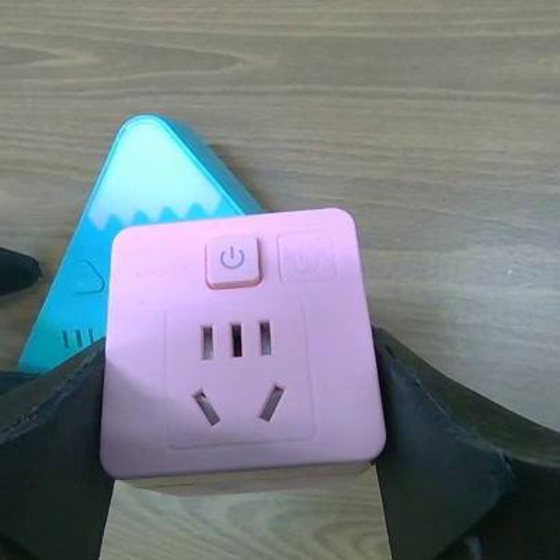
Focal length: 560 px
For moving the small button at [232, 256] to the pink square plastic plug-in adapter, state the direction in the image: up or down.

down

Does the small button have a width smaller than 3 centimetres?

yep

